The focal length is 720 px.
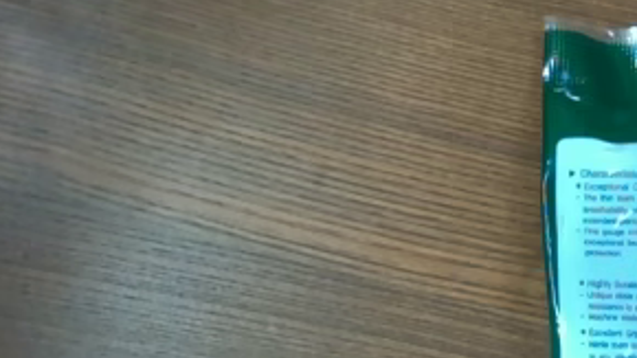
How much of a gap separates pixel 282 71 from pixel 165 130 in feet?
0.141

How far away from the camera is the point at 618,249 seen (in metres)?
0.211

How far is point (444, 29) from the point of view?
0.247 m

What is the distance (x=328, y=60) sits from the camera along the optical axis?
0.250 m

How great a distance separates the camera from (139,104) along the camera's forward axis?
0.837 ft

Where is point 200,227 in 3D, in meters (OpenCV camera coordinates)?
(-0.037, 0.016, 0.243)

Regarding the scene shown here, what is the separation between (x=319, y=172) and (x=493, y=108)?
2.45 inches

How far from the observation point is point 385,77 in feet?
0.807

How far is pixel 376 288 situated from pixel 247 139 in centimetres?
6.6

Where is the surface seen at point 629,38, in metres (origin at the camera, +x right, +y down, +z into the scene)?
(0.107, -0.049, 0.236)

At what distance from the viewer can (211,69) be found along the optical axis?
0.835 ft

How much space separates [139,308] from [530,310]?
0.126m

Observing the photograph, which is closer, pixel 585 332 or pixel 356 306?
pixel 585 332

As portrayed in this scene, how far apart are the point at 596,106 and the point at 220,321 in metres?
0.142

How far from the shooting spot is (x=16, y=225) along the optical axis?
0.251 m

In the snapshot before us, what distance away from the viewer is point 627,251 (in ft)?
0.690

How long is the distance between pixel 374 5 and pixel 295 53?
0.032 meters

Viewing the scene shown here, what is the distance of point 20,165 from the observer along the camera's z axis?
25.5cm

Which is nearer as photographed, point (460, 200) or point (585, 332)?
point (585, 332)

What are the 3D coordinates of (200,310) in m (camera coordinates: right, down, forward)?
(-0.037, 0.043, 0.237)
